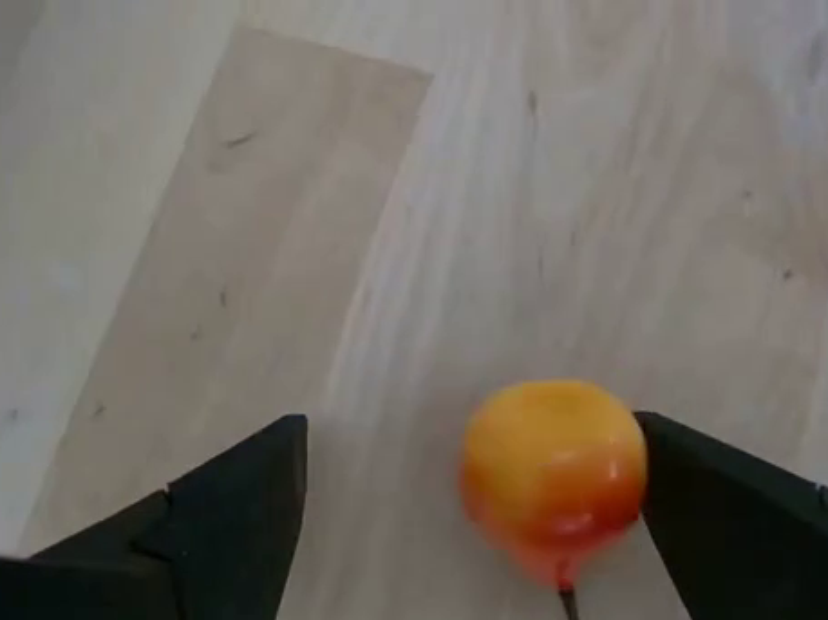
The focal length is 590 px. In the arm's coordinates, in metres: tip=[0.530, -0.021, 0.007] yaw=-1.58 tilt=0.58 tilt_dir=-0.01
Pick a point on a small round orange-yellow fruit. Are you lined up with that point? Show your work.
Small round orange-yellow fruit: at (554, 472)
Spot straight below the gripper: (465, 433)
Gap right in the picture: about 0.012 m
Gap up in the picture: about -0.007 m
Picture right, in the arm's axes = (cos(yaw), sin(yaw)) = (cos(-1.58), sin(-1.58)) = (-0.009, -1.000)
Picture up, in the arm's axes = (-sin(yaw), cos(yaw)) = (1.000, -0.009)
Move = gap right * picture right + gap up * picture up = 0.012 * (-0.009, -1.000) + (-0.007) * (1.000, -0.009) = (-0.007, -0.012) m
Goal = tip + move = (0.530, -0.021) + (-0.007, -0.012) = (0.523, -0.033) m
Length of the move = sqrt((-0.007)^2 + (-0.012)^2) = 0.014 m
Lined up (within 0.02 m)? 0.014 < 0.02, so yes
